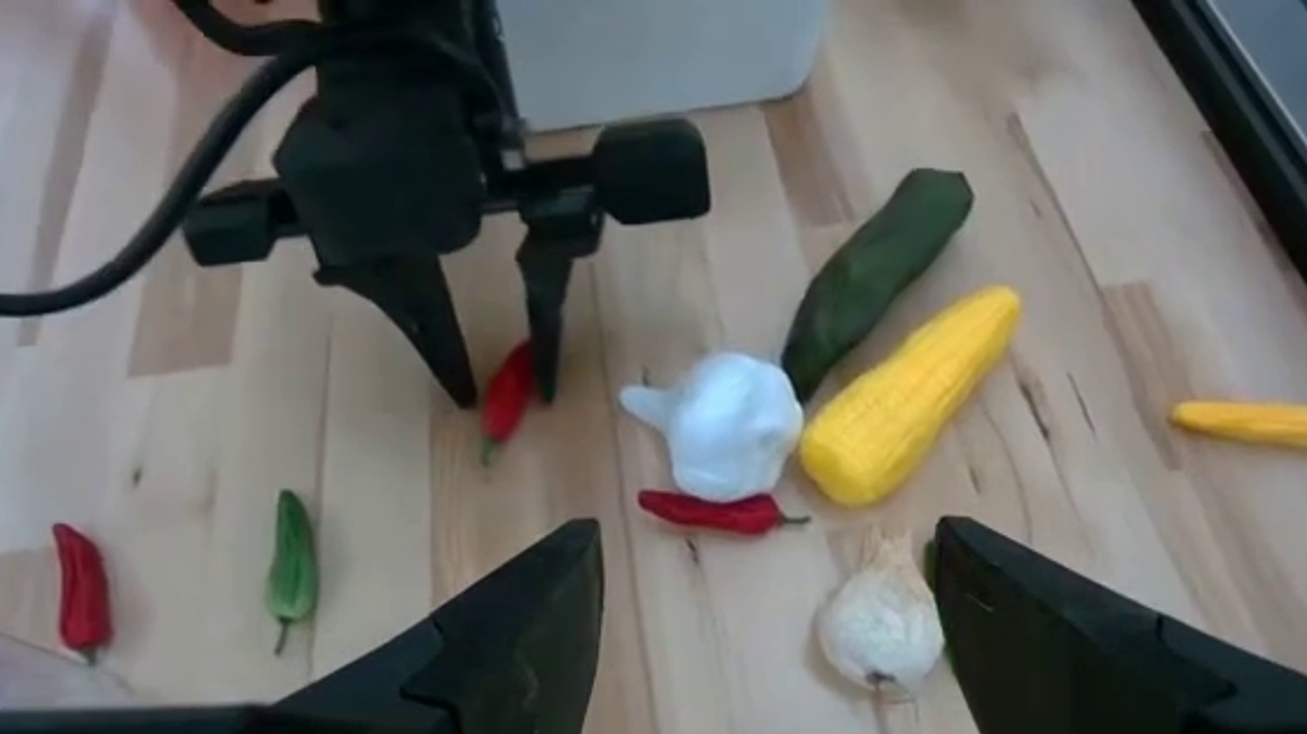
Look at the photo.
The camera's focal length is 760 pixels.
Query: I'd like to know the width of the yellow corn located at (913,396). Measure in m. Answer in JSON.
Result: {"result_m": 0.03}
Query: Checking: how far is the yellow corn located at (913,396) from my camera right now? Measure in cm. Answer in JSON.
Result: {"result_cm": 29}
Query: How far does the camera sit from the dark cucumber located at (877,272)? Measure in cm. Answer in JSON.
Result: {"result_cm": 32}
